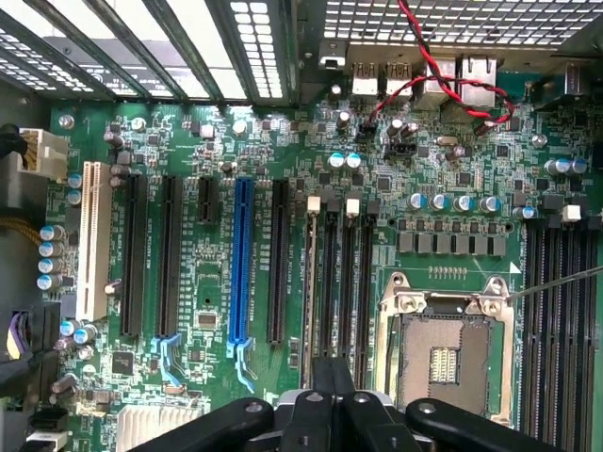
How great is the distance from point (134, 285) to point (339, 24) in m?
0.170

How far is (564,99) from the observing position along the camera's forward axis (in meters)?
0.193

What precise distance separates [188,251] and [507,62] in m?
0.197

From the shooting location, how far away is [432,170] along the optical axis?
211mm

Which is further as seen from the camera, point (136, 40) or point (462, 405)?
point (462, 405)

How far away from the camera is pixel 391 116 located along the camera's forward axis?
0.693 feet

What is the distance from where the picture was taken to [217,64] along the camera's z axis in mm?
166

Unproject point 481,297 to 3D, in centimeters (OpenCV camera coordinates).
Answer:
(10.1, 3.7, 20.5)

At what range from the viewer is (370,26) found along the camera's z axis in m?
0.163

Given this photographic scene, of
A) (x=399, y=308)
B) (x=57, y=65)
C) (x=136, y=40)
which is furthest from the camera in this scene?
(x=399, y=308)

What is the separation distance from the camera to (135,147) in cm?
21.3

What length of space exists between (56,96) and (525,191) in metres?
0.273

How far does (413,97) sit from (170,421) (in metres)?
0.224

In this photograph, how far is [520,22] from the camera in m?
0.154

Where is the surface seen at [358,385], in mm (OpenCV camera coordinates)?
(32, 87, 207)

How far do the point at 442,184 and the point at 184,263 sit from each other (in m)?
0.154

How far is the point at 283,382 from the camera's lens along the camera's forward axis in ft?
0.690

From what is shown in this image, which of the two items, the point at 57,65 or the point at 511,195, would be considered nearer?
the point at 57,65

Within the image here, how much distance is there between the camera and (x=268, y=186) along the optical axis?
0.212m

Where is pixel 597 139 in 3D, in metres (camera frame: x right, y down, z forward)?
(0.170, -0.052, 0.210)

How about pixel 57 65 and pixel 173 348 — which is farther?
pixel 173 348

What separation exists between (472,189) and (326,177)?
0.084 meters

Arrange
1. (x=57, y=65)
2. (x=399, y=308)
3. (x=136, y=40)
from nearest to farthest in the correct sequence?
(x=136, y=40), (x=57, y=65), (x=399, y=308)
